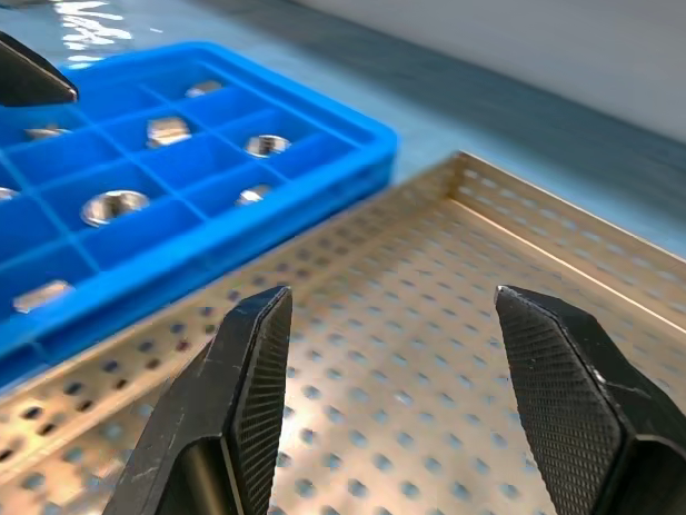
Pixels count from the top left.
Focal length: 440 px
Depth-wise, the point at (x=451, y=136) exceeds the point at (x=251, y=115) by 83 millimeters.
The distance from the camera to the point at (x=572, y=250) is 284 millimeters.
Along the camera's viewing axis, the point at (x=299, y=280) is 247 millimeters out.
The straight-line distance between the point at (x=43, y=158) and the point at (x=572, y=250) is 342 millimeters.
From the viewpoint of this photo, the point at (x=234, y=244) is 208 millimeters away.
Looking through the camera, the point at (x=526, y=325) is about 89 millimeters away.
